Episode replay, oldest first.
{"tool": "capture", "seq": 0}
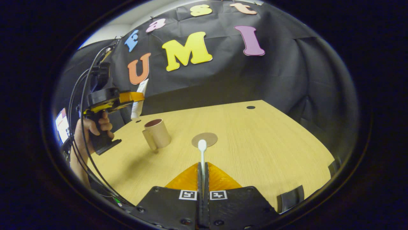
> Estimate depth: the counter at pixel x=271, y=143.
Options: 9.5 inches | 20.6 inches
9.5 inches
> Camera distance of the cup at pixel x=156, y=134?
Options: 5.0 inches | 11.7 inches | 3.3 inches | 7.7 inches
11.7 inches
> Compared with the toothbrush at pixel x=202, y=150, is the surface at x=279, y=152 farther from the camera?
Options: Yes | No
Yes
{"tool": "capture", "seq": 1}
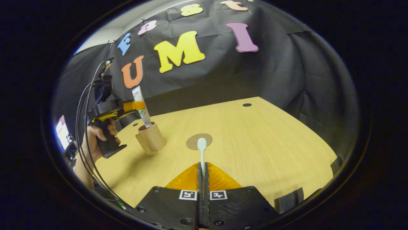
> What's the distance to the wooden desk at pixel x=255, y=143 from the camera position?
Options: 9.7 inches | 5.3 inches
9.7 inches
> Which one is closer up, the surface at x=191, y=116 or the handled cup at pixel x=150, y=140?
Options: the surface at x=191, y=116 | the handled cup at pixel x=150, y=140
the handled cup at pixel x=150, y=140
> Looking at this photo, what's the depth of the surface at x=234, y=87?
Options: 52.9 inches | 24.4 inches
24.4 inches
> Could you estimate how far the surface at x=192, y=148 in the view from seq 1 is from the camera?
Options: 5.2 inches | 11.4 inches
11.4 inches
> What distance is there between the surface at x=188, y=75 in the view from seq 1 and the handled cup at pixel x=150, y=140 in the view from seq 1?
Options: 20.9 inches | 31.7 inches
20.9 inches
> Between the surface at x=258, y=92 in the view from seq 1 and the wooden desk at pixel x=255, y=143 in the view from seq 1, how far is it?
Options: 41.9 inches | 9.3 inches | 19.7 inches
19.7 inches
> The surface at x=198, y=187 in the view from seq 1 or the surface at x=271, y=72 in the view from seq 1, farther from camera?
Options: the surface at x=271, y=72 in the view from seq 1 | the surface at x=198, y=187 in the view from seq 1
the surface at x=271, y=72 in the view from seq 1
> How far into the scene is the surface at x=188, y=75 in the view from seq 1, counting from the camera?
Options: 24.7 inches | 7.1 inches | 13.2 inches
24.7 inches
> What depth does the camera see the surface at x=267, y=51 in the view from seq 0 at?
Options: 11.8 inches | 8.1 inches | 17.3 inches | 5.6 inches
17.3 inches
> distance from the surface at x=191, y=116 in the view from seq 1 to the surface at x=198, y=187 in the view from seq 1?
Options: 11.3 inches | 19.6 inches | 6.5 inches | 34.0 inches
19.6 inches
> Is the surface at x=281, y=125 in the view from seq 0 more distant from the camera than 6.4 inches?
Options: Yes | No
Yes
